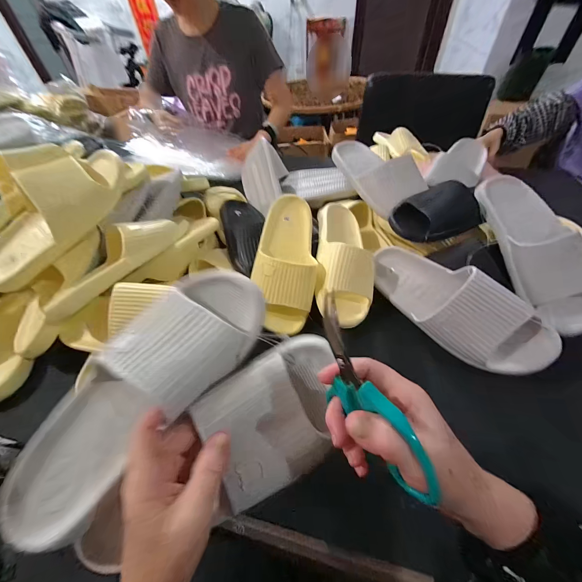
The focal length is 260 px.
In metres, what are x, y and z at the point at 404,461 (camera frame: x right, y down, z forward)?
(0.070, 0.106, 0.161)

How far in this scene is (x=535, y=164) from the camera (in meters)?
1.060

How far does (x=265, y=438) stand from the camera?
0.230 meters

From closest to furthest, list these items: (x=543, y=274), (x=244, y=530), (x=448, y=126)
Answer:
(x=244, y=530), (x=543, y=274), (x=448, y=126)

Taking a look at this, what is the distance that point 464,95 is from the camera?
43.45 inches

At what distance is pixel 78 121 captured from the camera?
2.916 feet

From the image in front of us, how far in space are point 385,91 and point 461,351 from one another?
1322mm

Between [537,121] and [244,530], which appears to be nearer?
[244,530]

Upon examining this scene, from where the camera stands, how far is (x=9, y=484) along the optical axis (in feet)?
0.738

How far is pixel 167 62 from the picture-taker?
39.84 inches

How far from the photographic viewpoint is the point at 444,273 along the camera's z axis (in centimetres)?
41.6

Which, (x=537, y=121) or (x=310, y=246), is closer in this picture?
(x=310, y=246)

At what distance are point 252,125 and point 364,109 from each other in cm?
59.5

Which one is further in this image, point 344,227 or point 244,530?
point 344,227

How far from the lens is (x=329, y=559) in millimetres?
261

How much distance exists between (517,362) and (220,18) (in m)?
1.249

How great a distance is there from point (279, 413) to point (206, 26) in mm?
1227

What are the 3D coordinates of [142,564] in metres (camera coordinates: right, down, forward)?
(-0.096, 0.176, 0.167)

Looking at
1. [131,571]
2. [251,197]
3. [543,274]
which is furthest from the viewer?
[251,197]

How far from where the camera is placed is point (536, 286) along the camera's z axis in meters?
0.386

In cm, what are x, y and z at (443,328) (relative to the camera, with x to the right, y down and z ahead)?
(22.2, 5.5, 37.6)

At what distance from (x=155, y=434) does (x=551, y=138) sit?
1509 millimetres

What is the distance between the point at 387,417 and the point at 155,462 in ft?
0.555
